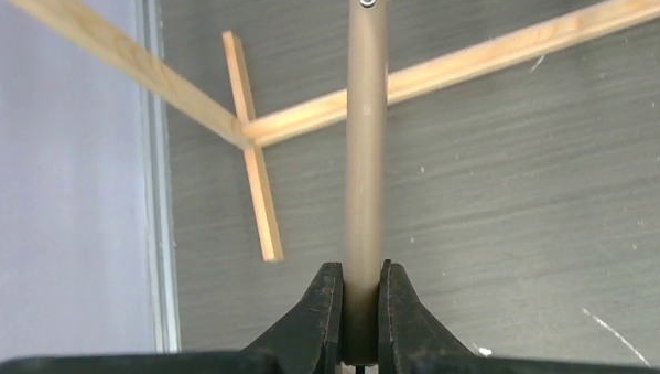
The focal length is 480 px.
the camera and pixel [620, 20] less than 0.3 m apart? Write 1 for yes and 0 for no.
0

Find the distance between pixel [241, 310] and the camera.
0.511 m

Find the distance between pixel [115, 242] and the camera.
0.560 m

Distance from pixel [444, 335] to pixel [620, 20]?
0.470 m

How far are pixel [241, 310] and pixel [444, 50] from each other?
0.353 m

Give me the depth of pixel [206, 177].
0.561 m

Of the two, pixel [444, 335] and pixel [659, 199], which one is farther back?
pixel [659, 199]

